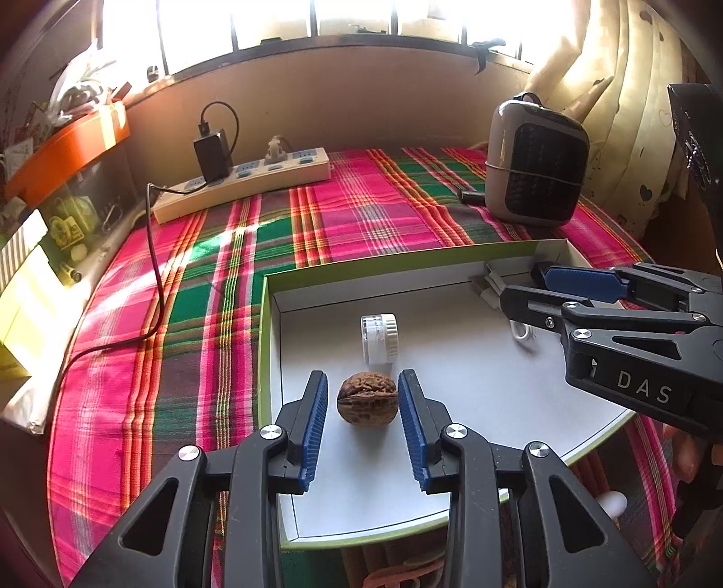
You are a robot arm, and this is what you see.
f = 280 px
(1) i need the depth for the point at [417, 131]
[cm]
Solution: 44.2 centimeters.
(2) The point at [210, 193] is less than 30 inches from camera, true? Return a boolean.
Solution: True
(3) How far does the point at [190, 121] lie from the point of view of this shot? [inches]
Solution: 13.6 inches.
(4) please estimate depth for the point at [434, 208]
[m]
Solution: 0.272 meters.
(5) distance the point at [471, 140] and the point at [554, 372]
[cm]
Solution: 50.1 centimeters.
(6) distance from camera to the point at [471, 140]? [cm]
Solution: 45.9 centimeters.
